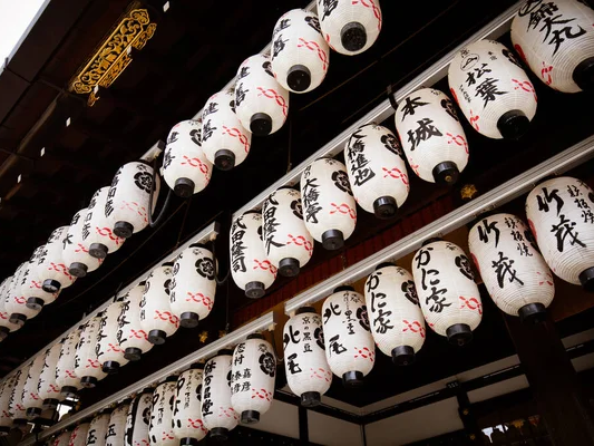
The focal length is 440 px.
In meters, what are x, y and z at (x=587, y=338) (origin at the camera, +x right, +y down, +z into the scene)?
(3.72, 1.47, 5.49)

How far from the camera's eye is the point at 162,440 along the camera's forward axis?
4.56m

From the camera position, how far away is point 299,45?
10.5ft

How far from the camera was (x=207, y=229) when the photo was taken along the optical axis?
4757mm

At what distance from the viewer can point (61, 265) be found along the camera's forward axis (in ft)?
17.9

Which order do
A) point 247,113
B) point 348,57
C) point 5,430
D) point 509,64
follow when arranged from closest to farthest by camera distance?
point 509,64 → point 247,113 → point 348,57 → point 5,430

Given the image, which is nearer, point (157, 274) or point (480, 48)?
point (480, 48)

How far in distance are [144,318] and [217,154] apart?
192cm

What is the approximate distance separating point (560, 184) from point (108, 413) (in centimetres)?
596

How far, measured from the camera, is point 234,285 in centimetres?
580

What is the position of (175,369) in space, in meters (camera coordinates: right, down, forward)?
(-1.35, 1.64, 4.93)

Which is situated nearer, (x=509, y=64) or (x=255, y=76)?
(x=509, y=64)

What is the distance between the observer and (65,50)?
4687mm

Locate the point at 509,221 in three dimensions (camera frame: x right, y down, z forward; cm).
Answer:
(144, -1, 291)

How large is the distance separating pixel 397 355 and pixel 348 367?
440 millimetres

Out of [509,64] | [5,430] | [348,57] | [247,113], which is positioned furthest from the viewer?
[5,430]

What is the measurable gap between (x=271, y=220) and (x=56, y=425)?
5371 mm

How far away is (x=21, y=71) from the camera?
4.79 m

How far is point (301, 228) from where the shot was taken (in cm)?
366

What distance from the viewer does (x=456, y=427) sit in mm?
6359

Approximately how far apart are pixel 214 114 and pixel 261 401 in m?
2.56

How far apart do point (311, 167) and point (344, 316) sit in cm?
125

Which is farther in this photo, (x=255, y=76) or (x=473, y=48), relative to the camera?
(x=255, y=76)
